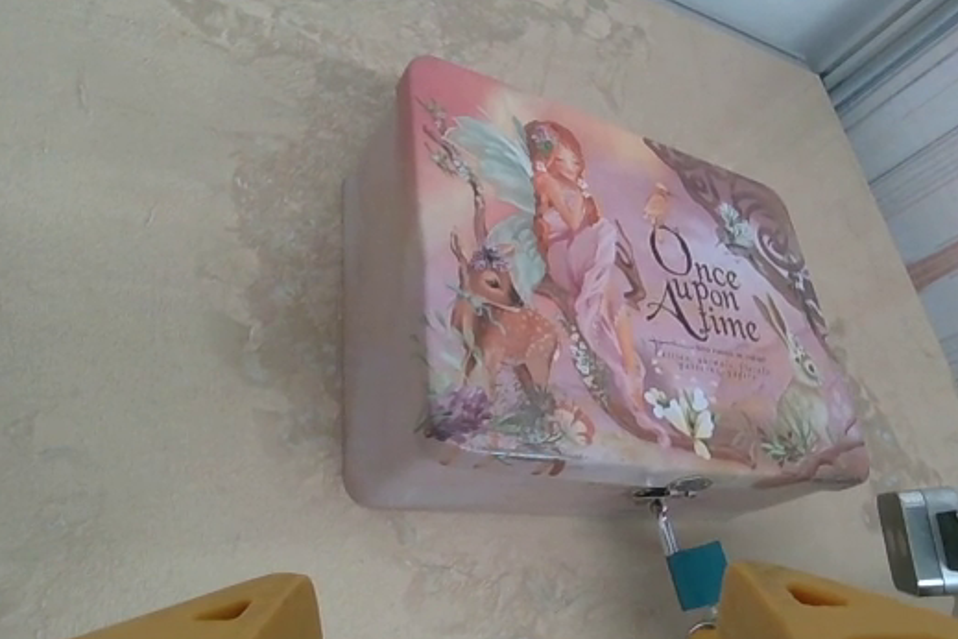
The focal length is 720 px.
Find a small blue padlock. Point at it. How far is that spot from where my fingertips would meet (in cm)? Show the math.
Where the fingertips would meet: at (513, 599), depth: about 9.4 cm
Small blue padlock: at (696, 567), depth: about 30.8 cm
Ahead = object depth - fingertip depth = 30.8 - 9.4 = 21.4 cm
Right of the fingertips: about 8.0 cm
Down from the fingertips: about 6.5 cm
Straight-line distance = sqrt(ahead^2 + right^2 + down^2) = sqrt(21.4^2 + 8.0^2 + 6.5^2) = 23.8 cm
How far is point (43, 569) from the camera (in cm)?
23.1
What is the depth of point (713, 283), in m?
0.349
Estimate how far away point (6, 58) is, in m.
0.297
